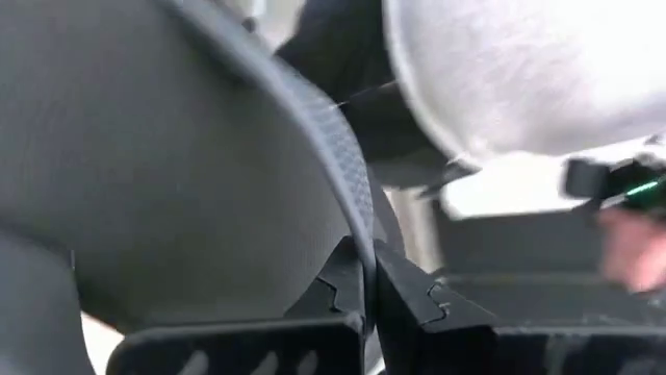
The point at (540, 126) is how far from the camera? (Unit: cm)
43.3cm
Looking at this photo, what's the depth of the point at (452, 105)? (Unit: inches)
18.5in
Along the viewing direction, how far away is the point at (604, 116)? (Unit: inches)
15.4in
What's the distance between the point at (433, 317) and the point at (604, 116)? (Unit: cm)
46.0cm
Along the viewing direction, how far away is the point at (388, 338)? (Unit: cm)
8.2cm
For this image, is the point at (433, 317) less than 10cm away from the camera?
Yes
